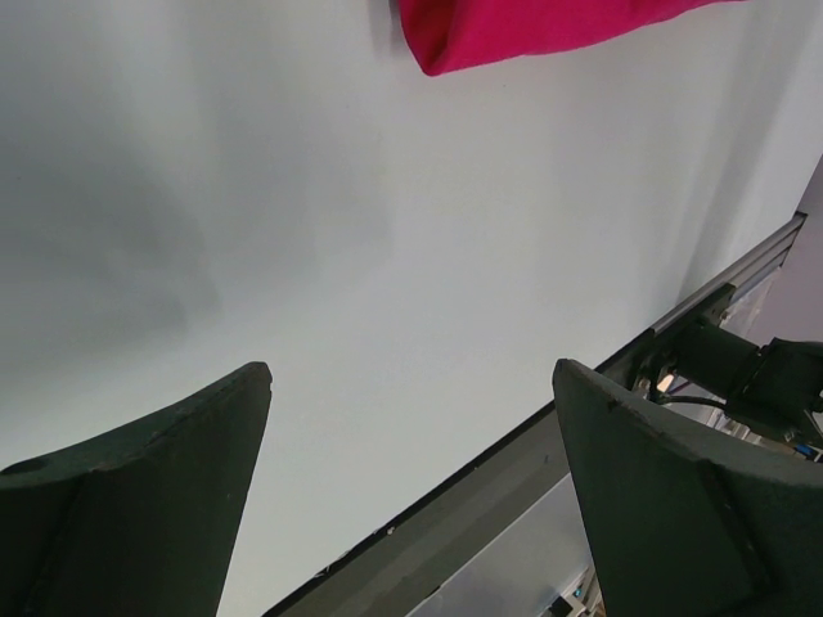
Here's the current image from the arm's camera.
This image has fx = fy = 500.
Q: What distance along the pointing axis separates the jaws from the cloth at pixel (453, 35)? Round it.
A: 3in
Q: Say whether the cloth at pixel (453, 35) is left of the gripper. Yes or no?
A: no
